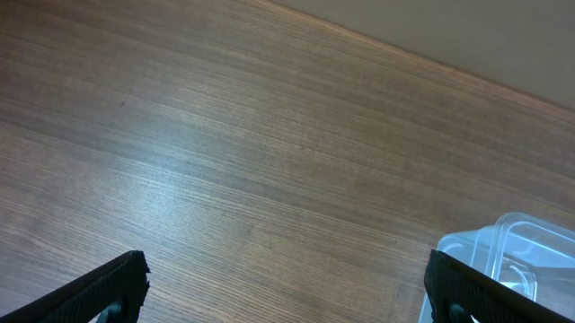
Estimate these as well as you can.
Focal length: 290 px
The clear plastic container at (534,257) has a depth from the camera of 306 millimetres.
